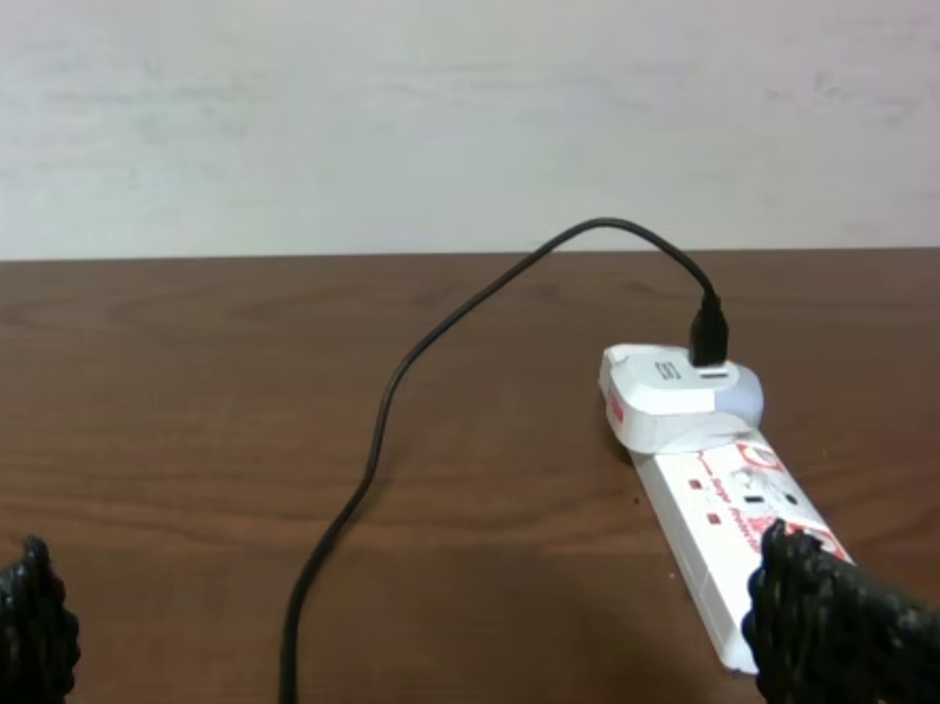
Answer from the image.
Distance of the white adapter located at [679, 390] from the gripper fingertips? Reply in plain English.
It's 268 mm.
Which way should the end effector shift to line up with the socket located at [732, 496], left or right? Reply in plain English.
The answer is right.
If the gripper moves 120 mm in the direction it points, is it still short of the socket located at [732, 496], or not? (Y/N)
Y.
